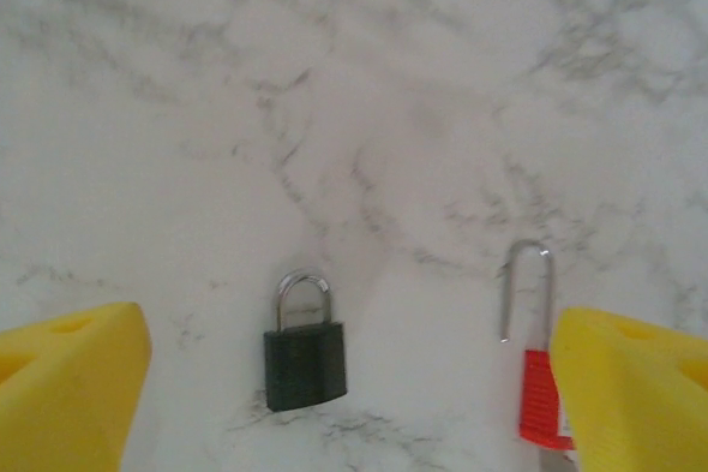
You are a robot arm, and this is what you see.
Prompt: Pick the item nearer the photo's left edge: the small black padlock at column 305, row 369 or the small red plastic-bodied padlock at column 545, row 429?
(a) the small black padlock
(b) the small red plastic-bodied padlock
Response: (a) the small black padlock

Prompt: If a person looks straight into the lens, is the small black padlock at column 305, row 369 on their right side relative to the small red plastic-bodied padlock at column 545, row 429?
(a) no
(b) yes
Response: (b) yes

